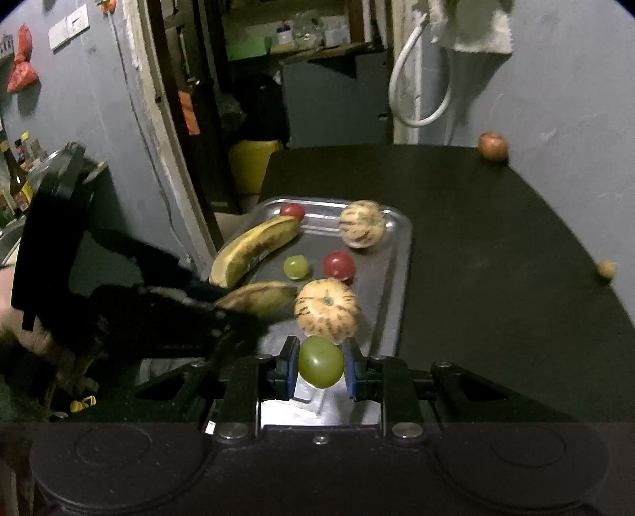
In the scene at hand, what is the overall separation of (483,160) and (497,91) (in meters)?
0.172

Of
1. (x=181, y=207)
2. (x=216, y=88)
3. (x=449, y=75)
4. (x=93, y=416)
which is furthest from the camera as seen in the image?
(x=216, y=88)

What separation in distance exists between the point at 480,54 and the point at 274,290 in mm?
675

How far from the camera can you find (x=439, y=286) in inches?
11.31

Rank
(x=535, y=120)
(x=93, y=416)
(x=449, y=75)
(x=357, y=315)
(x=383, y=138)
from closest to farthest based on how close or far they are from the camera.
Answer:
(x=93, y=416)
(x=357, y=315)
(x=535, y=120)
(x=449, y=75)
(x=383, y=138)

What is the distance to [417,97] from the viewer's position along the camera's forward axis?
693 millimetres

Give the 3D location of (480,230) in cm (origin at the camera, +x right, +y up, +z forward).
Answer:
(20.4, 5.7, 34.5)

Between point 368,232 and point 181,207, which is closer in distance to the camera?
point 368,232

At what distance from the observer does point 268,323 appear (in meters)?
0.269

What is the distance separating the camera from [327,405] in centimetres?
21.4

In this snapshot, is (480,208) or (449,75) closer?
(480,208)

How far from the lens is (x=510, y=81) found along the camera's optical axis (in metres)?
0.400

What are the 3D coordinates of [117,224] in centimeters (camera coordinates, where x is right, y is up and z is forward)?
(-77.1, 18.6, 91.2)

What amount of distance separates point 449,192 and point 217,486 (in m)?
0.457

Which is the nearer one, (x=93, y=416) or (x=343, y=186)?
(x=93, y=416)

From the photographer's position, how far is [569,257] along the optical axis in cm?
29.8

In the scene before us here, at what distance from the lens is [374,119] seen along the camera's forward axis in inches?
43.59

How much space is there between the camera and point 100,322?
0.387 ft

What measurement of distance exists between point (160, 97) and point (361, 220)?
0.788 metres

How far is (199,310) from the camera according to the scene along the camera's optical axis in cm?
18.5

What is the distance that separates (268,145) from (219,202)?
461 millimetres

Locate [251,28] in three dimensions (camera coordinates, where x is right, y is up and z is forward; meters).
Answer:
(-0.480, 1.657, 1.455)

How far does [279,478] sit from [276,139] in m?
1.785
